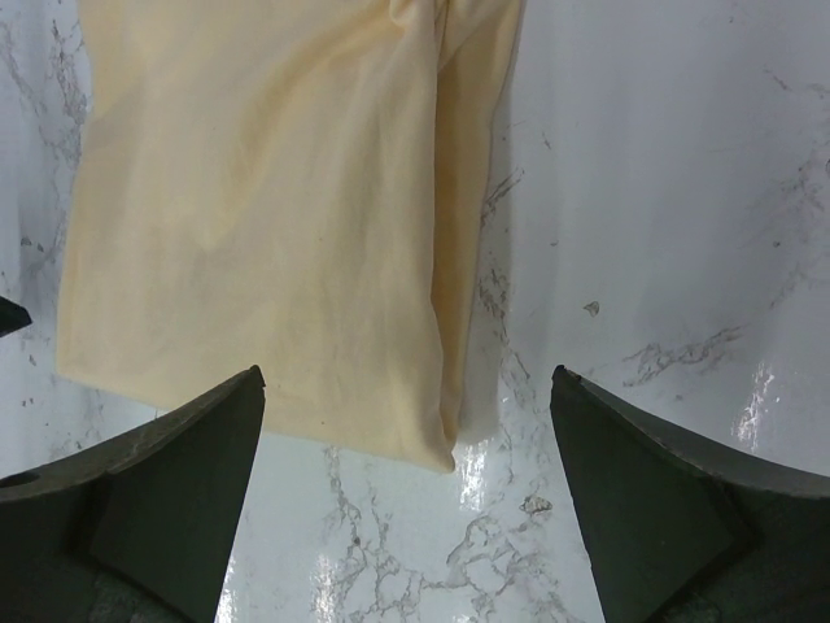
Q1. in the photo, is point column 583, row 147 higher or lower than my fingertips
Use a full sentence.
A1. In the photo, point column 583, row 147 appears higher than the fingertips.

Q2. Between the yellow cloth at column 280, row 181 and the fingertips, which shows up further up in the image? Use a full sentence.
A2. The yellow cloth at column 280, row 181 is further up in the image.

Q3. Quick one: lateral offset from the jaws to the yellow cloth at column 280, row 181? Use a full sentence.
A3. The side-to-side move that centers the gripper on the yellow cloth at column 280, row 181 is 5.1 cm left.

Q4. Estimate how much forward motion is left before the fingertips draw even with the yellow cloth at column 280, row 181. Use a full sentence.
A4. Along the gripper's pointing direction, the yellow cloth at column 280, row 181 lies ahead of the fingertips by 9.2 cm.

